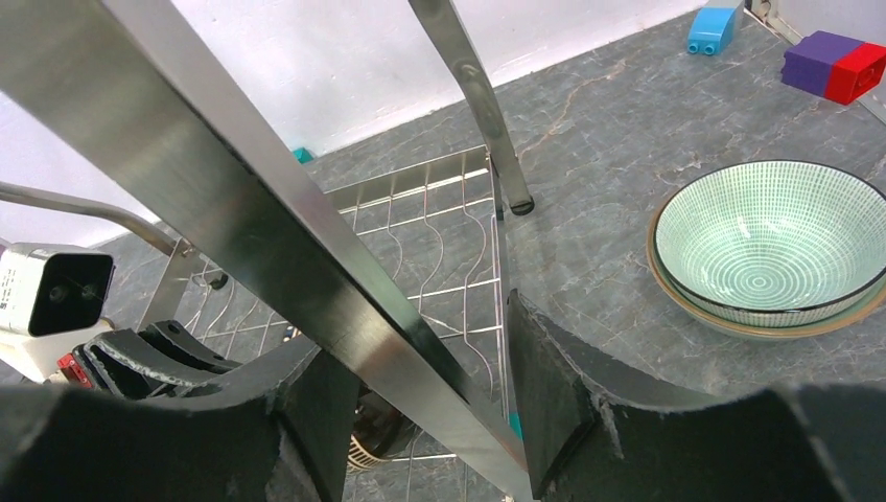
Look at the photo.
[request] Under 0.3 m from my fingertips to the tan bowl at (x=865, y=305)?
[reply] Yes.
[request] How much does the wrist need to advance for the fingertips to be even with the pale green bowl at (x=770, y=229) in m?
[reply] 0.111 m.
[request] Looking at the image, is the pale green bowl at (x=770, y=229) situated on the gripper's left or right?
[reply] Right.
